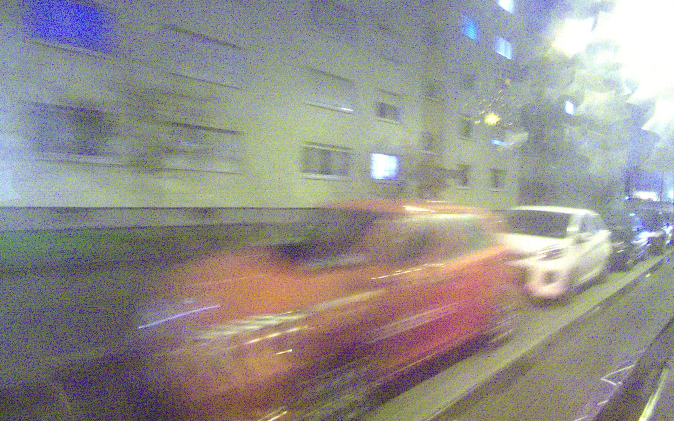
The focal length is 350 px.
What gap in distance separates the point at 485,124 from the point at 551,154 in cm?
1639

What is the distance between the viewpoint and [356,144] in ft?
49.1

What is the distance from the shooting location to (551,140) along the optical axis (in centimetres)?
3270

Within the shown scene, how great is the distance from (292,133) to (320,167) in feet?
6.77

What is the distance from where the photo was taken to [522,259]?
543 cm

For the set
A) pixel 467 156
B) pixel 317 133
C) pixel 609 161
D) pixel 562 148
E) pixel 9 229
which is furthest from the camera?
pixel 609 161

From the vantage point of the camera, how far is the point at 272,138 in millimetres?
12579

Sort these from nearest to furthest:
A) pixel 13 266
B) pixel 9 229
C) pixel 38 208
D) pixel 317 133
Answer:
pixel 13 266 → pixel 9 229 → pixel 38 208 → pixel 317 133

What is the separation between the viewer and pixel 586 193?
39242 millimetres

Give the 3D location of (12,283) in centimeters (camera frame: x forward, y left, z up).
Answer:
(486, 447, -104)

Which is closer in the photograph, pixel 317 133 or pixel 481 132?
pixel 317 133

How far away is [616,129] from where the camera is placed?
148 ft

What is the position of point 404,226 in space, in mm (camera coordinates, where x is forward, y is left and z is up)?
(2771, -569, -153)

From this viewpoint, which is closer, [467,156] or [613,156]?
[467,156]

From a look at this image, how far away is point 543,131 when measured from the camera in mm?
32217

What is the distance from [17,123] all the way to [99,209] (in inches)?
103

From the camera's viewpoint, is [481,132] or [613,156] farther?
[613,156]

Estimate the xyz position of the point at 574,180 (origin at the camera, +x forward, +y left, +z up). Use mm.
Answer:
(36304, -25155, 2588)

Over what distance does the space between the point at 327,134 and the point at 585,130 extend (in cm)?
3671

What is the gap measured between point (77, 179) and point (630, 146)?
62.0 meters

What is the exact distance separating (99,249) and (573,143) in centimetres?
4206

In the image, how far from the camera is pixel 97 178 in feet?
31.0

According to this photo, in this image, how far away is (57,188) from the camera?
897cm
